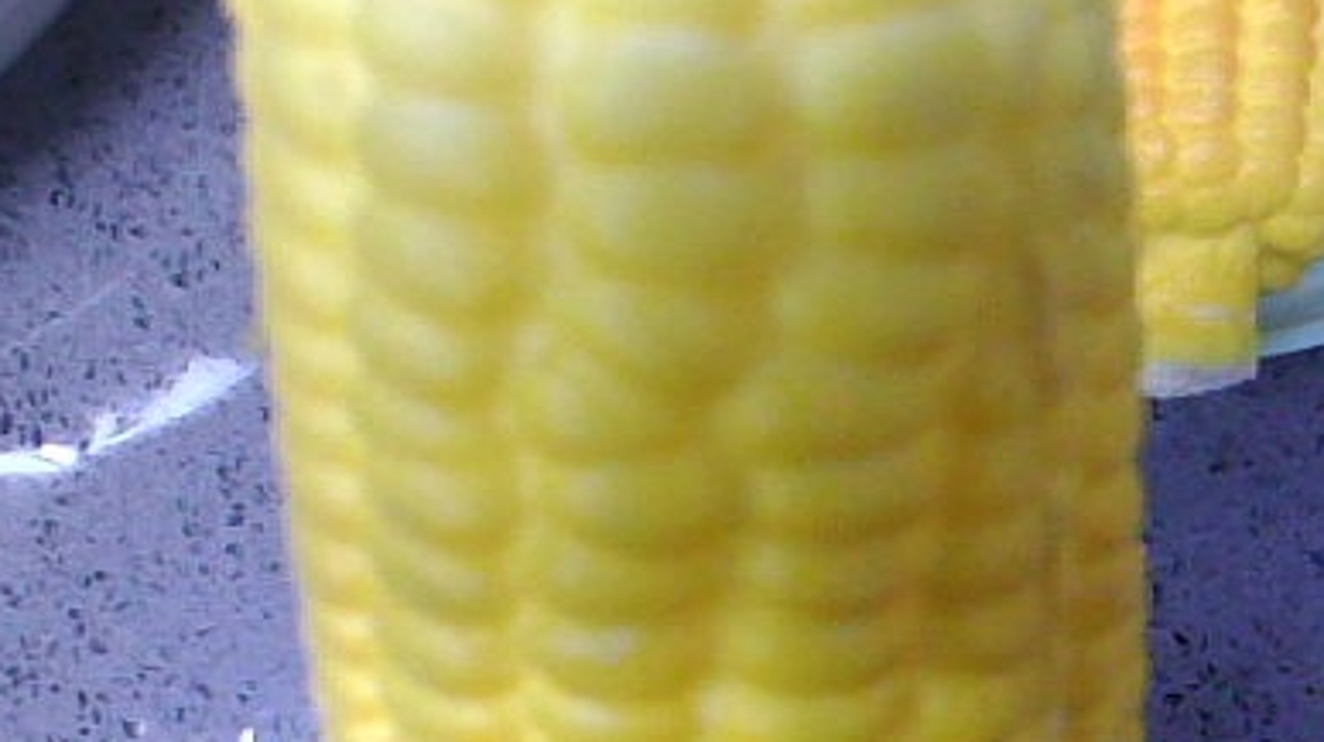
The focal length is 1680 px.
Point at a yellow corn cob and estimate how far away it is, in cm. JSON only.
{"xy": [689, 131], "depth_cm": 6.5}
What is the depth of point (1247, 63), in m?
0.197
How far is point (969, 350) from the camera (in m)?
0.073
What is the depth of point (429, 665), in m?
0.079
